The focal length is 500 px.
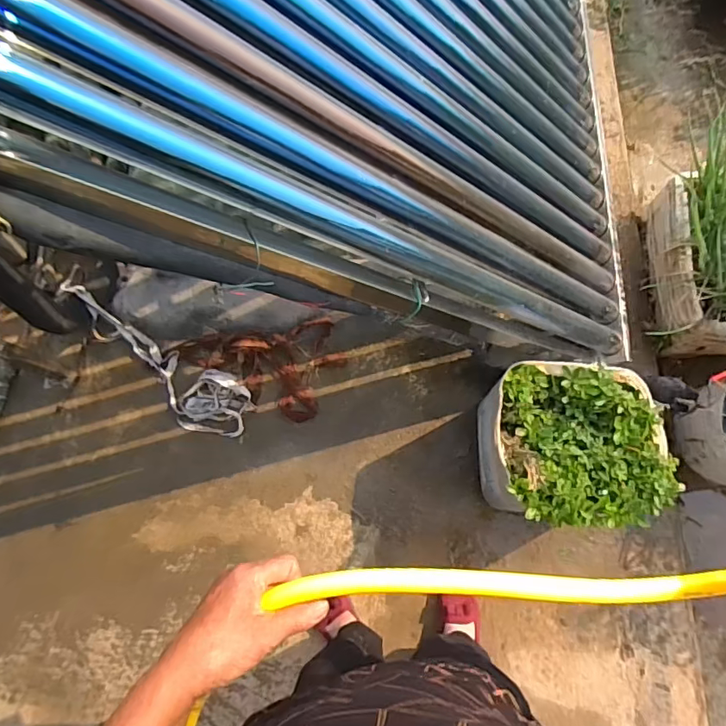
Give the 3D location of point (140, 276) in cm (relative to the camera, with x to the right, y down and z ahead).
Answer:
(-59.5, -23.1, 134.3)

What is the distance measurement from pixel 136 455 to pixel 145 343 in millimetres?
292

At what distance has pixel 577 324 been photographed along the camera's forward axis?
1.040m

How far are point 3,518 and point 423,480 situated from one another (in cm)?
102.8

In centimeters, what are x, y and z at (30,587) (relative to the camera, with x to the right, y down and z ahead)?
(-76.8, 51.9, 116.3)

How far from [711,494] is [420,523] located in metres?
0.747

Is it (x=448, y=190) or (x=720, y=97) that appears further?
(x=720, y=97)

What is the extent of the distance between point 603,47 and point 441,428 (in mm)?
1257

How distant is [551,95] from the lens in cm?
120.6

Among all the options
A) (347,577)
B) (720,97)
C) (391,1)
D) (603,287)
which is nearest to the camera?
(347,577)

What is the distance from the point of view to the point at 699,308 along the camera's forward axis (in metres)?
1.156

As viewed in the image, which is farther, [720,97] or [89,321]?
[720,97]

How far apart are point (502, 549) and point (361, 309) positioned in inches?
27.43

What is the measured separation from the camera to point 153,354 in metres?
1.324

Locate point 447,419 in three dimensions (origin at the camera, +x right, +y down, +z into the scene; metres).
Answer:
(0.213, 0.143, 1.274)

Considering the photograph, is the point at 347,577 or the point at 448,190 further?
the point at 448,190

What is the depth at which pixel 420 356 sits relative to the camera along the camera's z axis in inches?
51.16

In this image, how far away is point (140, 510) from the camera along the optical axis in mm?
1242

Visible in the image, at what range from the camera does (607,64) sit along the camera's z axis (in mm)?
1520

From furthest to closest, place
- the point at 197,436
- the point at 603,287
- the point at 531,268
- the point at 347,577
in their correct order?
the point at 197,436 → the point at 603,287 → the point at 531,268 → the point at 347,577

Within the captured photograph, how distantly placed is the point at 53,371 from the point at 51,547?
0.451m

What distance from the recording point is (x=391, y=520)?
119.9 cm

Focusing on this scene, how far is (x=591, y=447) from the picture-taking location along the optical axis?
918 mm
